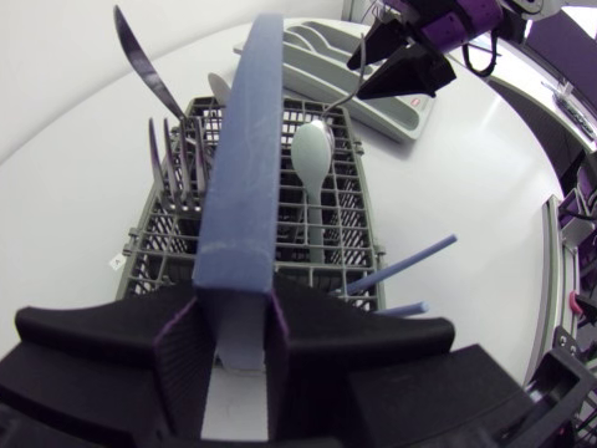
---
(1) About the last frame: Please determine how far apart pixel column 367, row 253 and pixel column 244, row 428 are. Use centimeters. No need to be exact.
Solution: It comes to 18 centimeters.
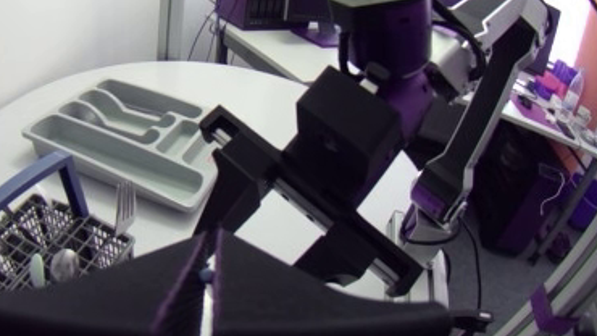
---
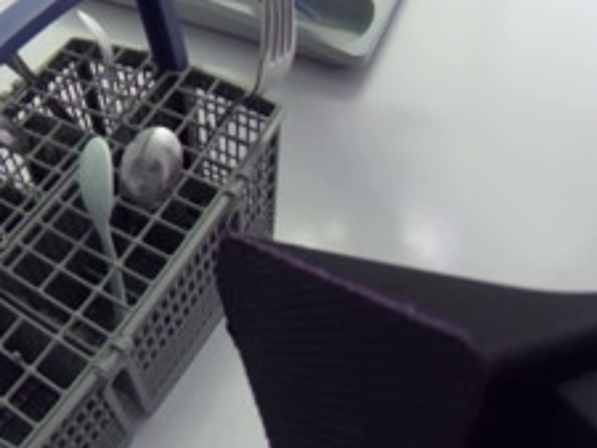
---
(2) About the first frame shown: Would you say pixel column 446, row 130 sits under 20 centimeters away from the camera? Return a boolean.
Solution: False
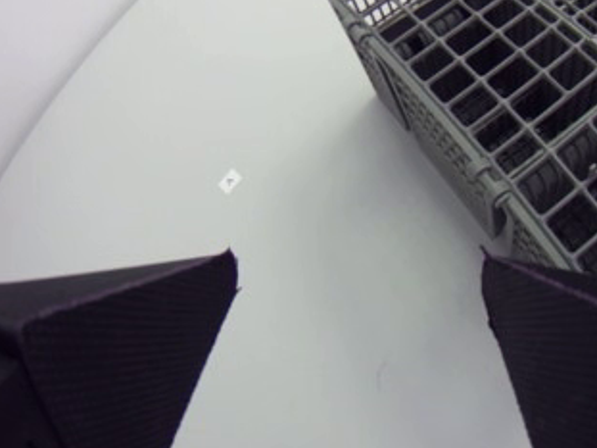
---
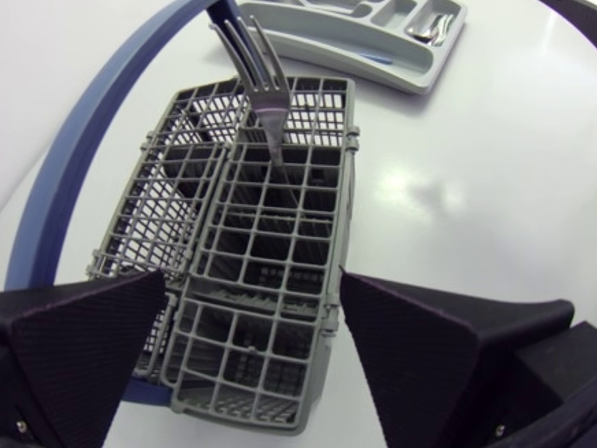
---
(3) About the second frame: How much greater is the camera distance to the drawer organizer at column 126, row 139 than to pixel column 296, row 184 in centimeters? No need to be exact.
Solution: 38 centimeters, approximately.
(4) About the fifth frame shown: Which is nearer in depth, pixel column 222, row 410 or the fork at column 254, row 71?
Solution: The closer one is pixel column 222, row 410.
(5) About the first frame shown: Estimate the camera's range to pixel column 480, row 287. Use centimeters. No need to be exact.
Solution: Approximately 30 centimeters.
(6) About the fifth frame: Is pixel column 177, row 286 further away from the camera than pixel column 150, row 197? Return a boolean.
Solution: False
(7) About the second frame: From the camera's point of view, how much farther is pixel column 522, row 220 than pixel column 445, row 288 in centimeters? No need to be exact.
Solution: Something like 113 centimeters.
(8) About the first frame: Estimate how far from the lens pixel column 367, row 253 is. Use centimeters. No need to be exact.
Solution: Around 18 centimeters.
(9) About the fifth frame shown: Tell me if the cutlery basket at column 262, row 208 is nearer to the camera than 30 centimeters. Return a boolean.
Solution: True
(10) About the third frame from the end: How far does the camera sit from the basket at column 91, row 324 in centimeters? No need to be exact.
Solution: Somewhere near 23 centimeters.
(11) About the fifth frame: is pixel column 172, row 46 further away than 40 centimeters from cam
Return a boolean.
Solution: True
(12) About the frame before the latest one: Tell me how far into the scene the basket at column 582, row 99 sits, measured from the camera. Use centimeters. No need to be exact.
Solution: 14 centimeters, roughly.
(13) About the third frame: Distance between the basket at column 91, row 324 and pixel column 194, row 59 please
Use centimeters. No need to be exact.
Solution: Close to 33 centimeters.
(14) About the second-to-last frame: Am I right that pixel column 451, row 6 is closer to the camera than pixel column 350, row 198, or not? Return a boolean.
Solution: True
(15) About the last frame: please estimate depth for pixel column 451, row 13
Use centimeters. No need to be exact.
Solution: Maybe 40 centimeters.
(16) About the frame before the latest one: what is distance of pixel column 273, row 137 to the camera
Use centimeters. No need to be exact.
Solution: Roughly 35 centimeters.
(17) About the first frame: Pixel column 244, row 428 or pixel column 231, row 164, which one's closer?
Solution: That would be pixel column 231, row 164.
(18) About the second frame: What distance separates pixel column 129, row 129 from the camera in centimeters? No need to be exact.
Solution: Maybe 66 centimeters.
